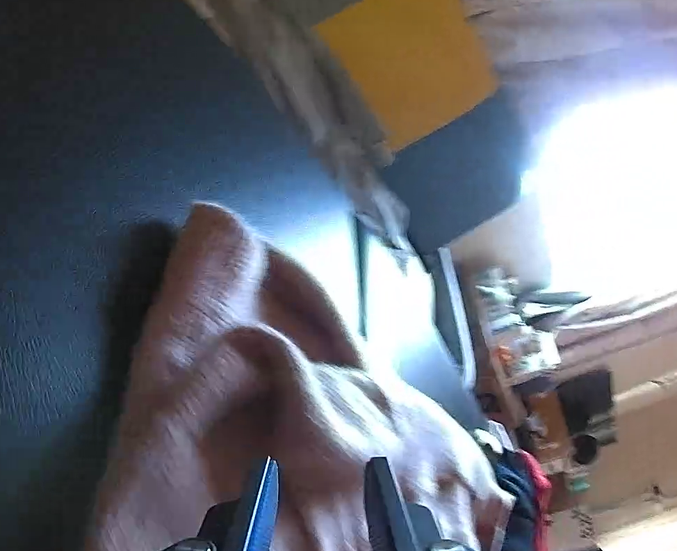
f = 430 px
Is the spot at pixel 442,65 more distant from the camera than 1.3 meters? No
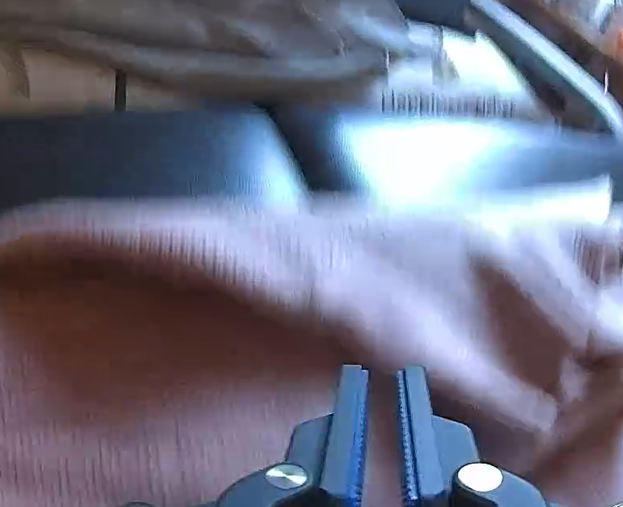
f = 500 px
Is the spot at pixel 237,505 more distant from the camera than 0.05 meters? Yes
